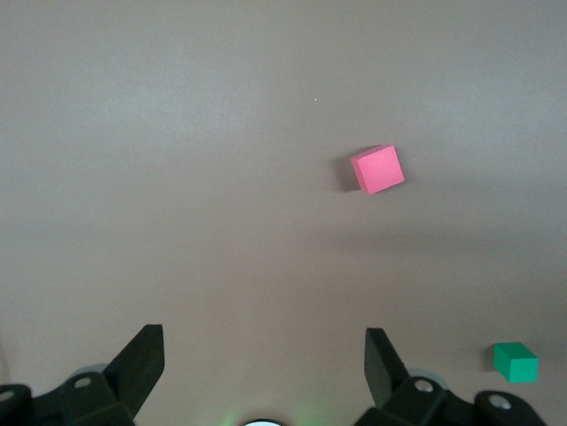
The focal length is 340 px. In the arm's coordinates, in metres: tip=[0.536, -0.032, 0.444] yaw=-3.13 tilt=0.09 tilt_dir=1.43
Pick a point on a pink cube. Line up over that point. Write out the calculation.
Pink cube: at (376, 164)
Going straight down, the gripper lands at: (284, 206)
Error right in the image ≈ 0.146 m
Error up in the image ≈ 0.073 m
Image right, in the arm's axes = (cos(yaw), sin(yaw)) = (cos(-3.13), sin(-3.13)) = (-1.000, -0.012)
Image up, in the arm's axes = (-sin(yaw), cos(yaw)) = (0.012, -1.000)
Move = error right * image right + error up * image up = 0.146 * (-1.000, -0.012) + 0.073 * (0.012, -1.000) = (-0.145, -0.075) m
Goal = tip + move = (0.536, -0.032) + (-0.145, -0.075) = (0.391, -0.107) m
Length of the move = sqrt((-0.145)^2 + (-0.075)^2) = 0.163 m
Lined up already (within 0.02 m)? 0.163 >= 0.02, so no
